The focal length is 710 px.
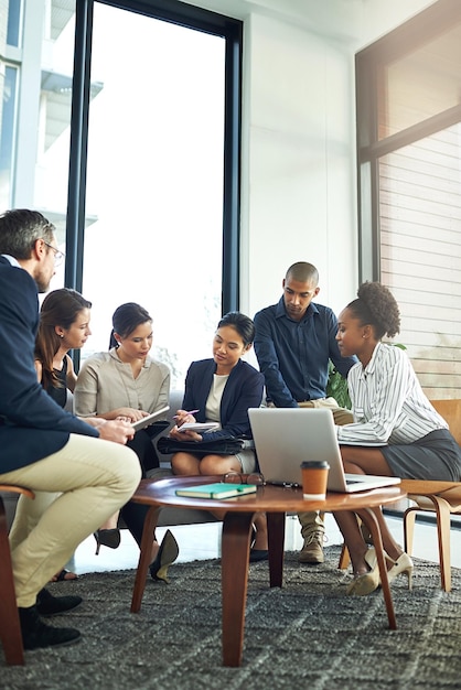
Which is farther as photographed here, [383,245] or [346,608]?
[383,245]

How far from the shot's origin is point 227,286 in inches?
202

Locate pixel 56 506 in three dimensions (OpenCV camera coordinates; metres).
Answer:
(-0.45, 0.42, 1.84)

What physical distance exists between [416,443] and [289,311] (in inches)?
44.3

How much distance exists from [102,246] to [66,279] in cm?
36

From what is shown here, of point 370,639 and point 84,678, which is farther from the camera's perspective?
point 370,639

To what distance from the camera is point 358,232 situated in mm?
5445

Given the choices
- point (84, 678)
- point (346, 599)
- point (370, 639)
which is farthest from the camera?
point (346, 599)

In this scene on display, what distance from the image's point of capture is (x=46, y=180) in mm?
4422

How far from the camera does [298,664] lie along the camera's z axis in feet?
5.55

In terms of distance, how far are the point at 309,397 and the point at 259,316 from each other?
1.64ft

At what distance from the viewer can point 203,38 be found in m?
5.25

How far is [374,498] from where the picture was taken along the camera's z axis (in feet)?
6.24

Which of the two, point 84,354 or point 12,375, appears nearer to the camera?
point 12,375

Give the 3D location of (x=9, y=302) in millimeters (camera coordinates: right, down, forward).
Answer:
(-564, -108, 1803)

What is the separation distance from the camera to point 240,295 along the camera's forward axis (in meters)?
5.09

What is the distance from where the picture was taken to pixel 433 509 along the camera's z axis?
8.50 ft

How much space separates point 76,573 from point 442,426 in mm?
1543

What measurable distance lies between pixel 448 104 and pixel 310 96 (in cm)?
111

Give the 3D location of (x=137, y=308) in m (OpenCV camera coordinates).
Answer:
(-0.41, -0.16, 3.12)

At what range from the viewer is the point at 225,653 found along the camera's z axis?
167 centimetres

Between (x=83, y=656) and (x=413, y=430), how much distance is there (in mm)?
1522

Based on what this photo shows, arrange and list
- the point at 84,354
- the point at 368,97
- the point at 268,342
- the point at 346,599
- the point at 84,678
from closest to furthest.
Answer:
the point at 84,678 < the point at 346,599 < the point at 268,342 < the point at 84,354 < the point at 368,97
